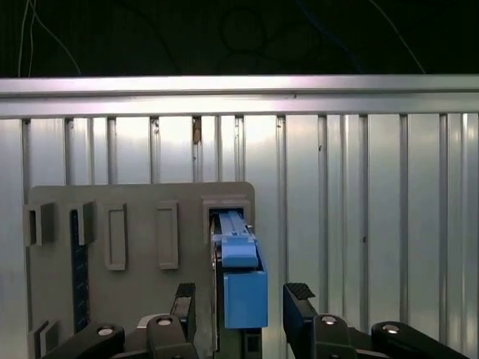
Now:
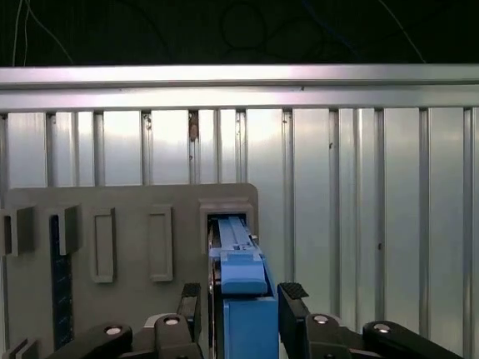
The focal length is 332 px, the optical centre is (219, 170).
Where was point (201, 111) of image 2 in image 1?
[203, 117]
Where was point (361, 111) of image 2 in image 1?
[347, 117]
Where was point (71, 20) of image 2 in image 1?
[75, 24]
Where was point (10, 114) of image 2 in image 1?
[32, 120]
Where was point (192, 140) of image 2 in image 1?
[195, 143]
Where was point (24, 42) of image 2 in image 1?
[30, 46]
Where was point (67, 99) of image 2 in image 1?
[84, 106]
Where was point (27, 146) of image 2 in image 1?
[47, 148]
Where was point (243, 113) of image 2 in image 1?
[241, 119]
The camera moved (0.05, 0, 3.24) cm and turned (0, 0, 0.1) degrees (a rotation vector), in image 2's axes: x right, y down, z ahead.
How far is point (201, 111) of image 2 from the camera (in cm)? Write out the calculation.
In image 1: (203, 117)
Lens distortion: small
Corrected for the turn = (203, 117) rotated by (0, 0, -0.1) degrees = (203, 117)
Parallax in y = 117 - 111 = 6 px, too small to triangulate
Depth ≈ 28.1 cm
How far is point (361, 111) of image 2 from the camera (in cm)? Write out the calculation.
In image 1: (347, 117)
Lens distortion: small
Corrected for the turn = (347, 117) rotated by (0, 0, -0.1) degrees = (347, 117)
Parallax in x = 347 - 361 = -14 px
Pixels from centre = 347 - 219 = 128 px
Depth = (focal length · move right - pixels from centre · move ahead) / parallax = (332 · 0.05 - 128 · 3.24) / (-14) = (16.6 - 414.72) / (-14) = -398.12 / (-14) = 28.4 cm
